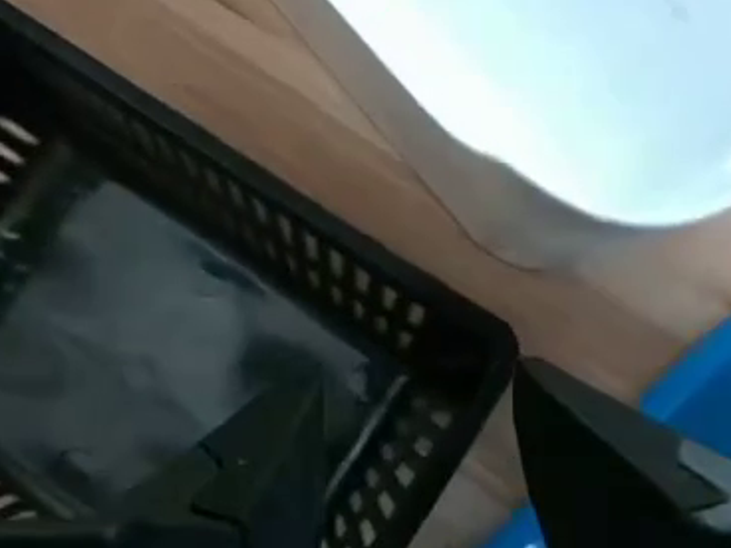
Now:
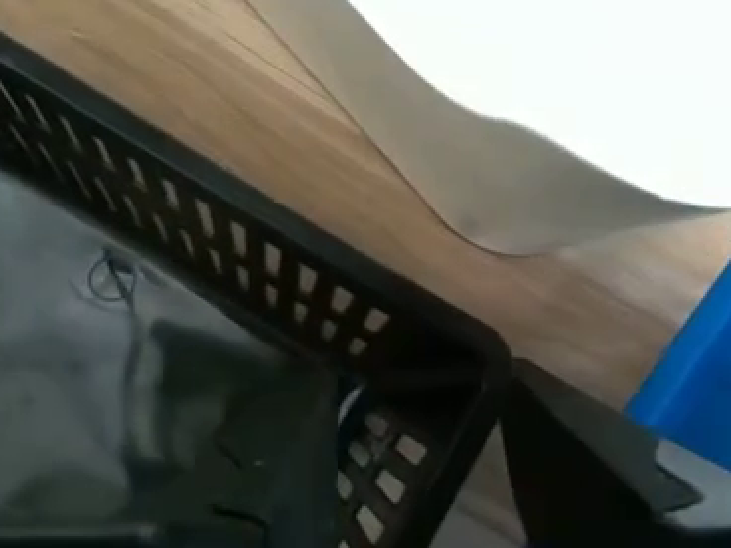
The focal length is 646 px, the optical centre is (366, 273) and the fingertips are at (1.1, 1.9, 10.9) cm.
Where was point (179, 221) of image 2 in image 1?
[266, 232]
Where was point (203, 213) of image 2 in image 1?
[284, 225]
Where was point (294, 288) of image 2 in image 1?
[353, 288]
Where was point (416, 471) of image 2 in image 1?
[442, 434]
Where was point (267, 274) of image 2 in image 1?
[332, 277]
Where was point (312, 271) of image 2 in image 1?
[366, 273]
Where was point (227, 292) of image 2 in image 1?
[302, 291]
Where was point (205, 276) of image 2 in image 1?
[285, 278]
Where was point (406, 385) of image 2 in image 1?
[439, 369]
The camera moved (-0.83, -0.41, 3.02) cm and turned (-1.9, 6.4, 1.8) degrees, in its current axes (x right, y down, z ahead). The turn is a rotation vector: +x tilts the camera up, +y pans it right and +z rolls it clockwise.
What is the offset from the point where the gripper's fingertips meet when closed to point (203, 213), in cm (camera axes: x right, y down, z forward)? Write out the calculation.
Match in image 1: (284, 225)
Lens distortion: small
With the camera's turn undone = (284, 225) rotated by (1.9, -6.4, -1.8) degrees = (207, 206)
Disparity in y = 206 − 213 = -7 px, too small to triangulate
Estimated depth ≈ 11.4 cm
Right of the camera = (x − centre x) × depth / focal length = (203 − 366) × 11.4 / 646 = -2.9 cm
Down from the camera = (y − centre y) × depth / focal length = (213 − 273) × 11.4 / 646 = -1.1 cm
Offset = (right, down, depth) − fingertips = (-2.9, -1.1, 11.4) − (1.1, 1.9, 10.9) = (-4.0, -3.0, 0.5) cm
Would the fingertips close on that exact spot? no
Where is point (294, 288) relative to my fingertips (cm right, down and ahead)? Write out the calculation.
Match in image 1: (353, 288)
Lens distortion: small
With the camera's turn undone = (353, 288) rotated by (1.9, -6.4, -1.8) degrees = (281, 268)
Disparity in y = 268 − 288 = -20 px
Pixels from centre = 268 − 273 = -5 px
Depth = (focal length × move down − pixels from centre × move ahead) / disparity = (646 × (-0.41) − (-5) × 3.02) / (-20) = (-264.86 − (-15.1)) / (-20) = -249.76 / (-20) = 12.5 cm
Right of the camera = (x − centre x) × depth / focal length = (294 − 366) × 12.5 / 646 = -1.4 cm
Down from the camera = (y − centre y) × depth / focal length = (288 − 273) × 12.5 / 646 = 0.3 cm
Offset = (right, down, depth) − fingertips = (-1.4, 0.3, 12.5) − (1.1, 1.9, 10.9) = (-2.5, -1.6, 1.6) cm
Would the fingertips close on that exact spot? no
